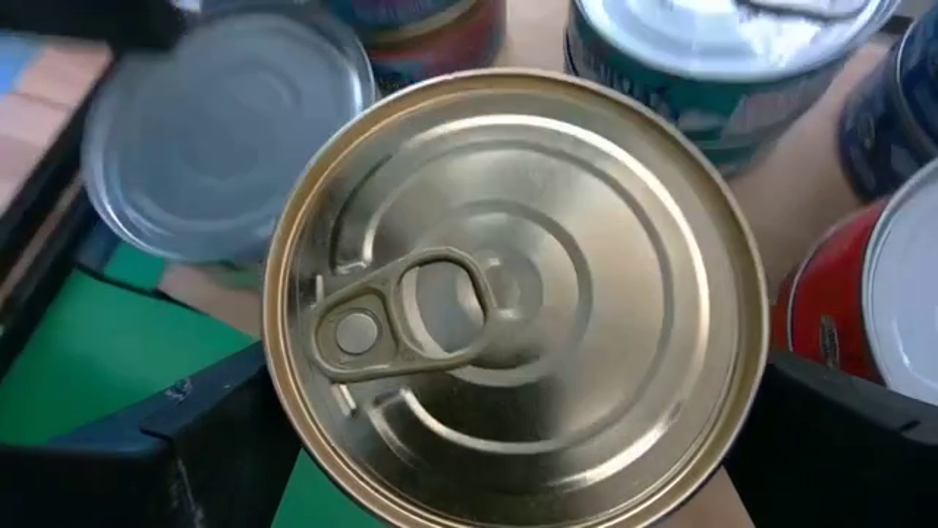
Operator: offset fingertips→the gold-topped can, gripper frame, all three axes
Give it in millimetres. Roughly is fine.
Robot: 2 mm to the left / 21 mm up / 17 mm back.
